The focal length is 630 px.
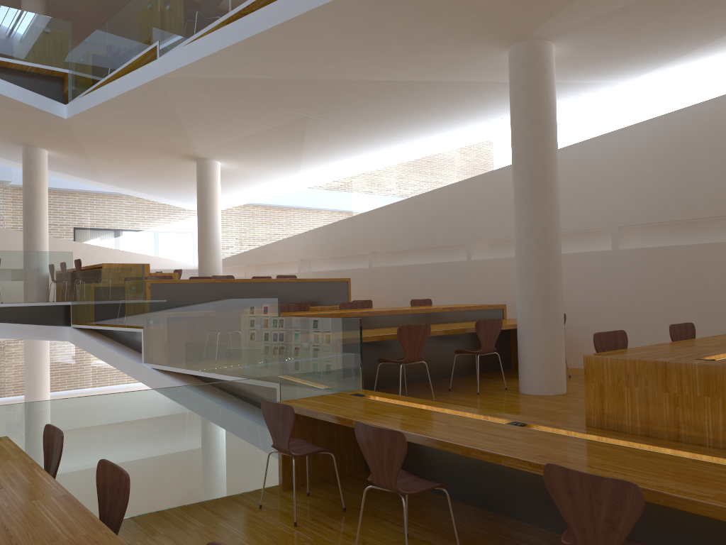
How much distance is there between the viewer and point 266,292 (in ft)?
29.0

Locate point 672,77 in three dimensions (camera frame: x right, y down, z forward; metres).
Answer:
(3.32, -2.09, 6.75)

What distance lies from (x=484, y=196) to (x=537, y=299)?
10.4 feet

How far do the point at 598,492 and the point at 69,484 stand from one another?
298cm

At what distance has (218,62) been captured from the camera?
22.1 ft

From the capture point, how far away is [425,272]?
31.3 ft

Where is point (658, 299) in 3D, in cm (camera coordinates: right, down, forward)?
(317, 29, 676)

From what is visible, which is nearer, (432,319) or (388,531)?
(388,531)

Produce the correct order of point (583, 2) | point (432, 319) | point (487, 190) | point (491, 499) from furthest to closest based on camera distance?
point (487, 190) → point (432, 319) → point (583, 2) → point (491, 499)

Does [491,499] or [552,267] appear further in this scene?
[552,267]

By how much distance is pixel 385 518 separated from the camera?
3.75 metres

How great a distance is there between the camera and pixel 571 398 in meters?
5.50

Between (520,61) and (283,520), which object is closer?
(283,520)

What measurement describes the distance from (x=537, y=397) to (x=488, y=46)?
3302 millimetres

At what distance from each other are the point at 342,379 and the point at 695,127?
456cm

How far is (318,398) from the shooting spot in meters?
4.46

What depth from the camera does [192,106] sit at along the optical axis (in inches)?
329

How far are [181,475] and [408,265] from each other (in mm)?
6245

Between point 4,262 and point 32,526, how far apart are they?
26.7 ft

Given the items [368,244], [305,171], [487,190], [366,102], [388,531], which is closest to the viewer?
[388,531]

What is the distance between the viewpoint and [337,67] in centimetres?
677

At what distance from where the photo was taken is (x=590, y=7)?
16.8 feet

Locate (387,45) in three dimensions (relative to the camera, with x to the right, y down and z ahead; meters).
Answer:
(0.23, -2.18, 6.03)
